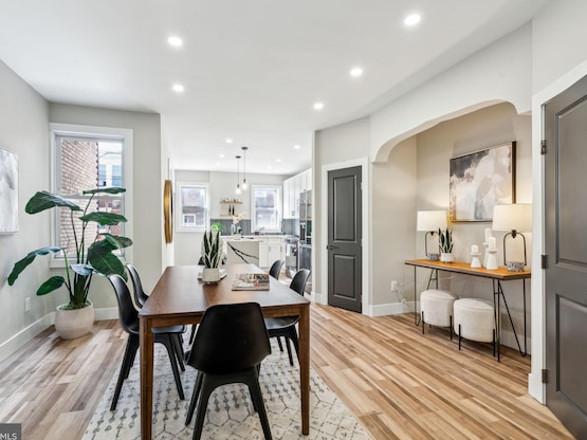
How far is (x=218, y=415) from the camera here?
1.99 m

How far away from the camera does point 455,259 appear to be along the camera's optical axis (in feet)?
12.7

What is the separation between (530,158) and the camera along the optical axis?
305 cm

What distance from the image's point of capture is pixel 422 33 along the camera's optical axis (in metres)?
2.40

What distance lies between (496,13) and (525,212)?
5.50 feet

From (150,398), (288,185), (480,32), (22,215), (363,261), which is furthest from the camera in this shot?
(288,185)

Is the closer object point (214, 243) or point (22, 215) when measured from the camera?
point (214, 243)

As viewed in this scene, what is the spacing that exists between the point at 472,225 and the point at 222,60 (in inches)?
127

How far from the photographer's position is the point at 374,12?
2.15 metres

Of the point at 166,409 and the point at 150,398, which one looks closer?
the point at 150,398

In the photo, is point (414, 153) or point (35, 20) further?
point (414, 153)

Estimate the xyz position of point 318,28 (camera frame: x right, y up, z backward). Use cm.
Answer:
(19, 144, -233)

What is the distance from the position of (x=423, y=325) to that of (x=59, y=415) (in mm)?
3398

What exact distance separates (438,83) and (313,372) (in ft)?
9.90

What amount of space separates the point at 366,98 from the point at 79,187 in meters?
3.81

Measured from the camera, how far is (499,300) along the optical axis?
125 inches

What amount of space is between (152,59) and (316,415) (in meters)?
3.11

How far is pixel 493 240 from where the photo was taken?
3107mm

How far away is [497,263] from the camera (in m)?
3.19

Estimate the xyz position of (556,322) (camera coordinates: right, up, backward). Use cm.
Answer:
(167, -65, -200)

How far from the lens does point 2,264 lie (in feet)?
9.11

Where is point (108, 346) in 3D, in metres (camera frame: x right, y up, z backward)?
(-1.89, -1.29, -3.12)

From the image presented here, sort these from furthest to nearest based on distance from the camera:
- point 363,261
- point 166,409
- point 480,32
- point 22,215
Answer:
1. point 363,261
2. point 22,215
3. point 480,32
4. point 166,409
